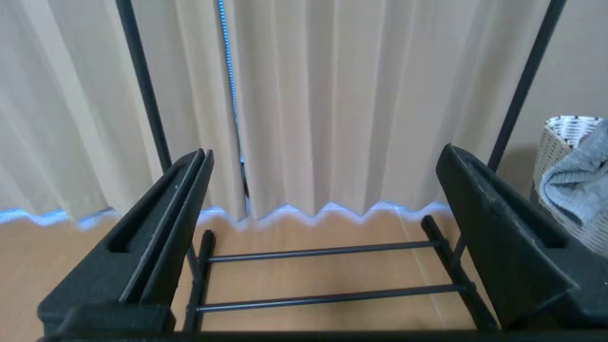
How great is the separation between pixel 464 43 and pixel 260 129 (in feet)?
1.862

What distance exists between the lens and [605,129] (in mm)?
489

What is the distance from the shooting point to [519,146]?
3.149 ft

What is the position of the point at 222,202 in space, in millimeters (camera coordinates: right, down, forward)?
(-266, 120, 1068)

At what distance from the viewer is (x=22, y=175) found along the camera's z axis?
101.0 cm

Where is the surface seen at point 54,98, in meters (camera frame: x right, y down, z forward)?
(-0.686, -0.193, 0.867)

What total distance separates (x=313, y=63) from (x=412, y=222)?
64.5 centimetres

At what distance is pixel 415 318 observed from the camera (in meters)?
0.789

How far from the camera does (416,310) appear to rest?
2.657 feet

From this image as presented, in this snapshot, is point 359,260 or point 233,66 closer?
point 233,66

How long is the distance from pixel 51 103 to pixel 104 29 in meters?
0.294

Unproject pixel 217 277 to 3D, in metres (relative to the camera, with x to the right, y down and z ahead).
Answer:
(-0.243, 0.323, 0.907)

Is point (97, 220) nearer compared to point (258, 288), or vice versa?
point (258, 288)

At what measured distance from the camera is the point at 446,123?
2.892 ft

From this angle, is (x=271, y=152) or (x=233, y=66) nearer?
(x=233, y=66)

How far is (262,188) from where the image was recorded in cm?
101.8

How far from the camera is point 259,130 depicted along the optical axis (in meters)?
0.899

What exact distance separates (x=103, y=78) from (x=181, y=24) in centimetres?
26.5

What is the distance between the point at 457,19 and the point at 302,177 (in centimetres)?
58.5

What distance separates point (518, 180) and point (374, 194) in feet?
1.559

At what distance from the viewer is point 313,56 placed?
77.3 cm
